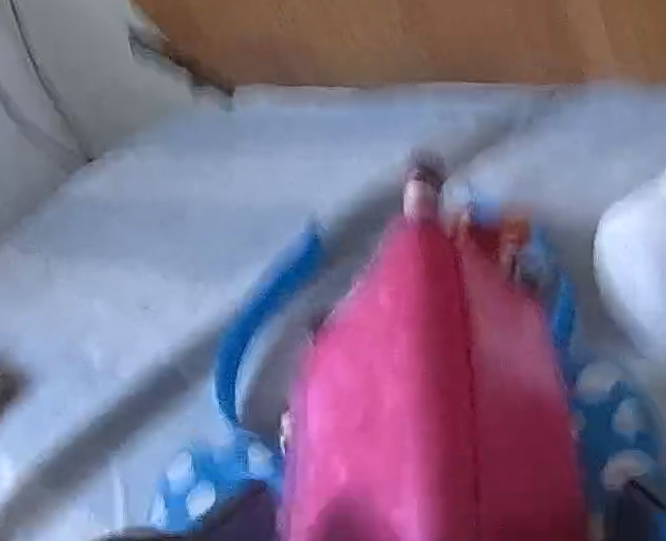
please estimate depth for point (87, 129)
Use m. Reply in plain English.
The camera is separated from point (87, 129) by 0.714 m.

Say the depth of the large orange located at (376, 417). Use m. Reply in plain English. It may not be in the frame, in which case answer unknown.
unknown

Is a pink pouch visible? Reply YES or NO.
YES

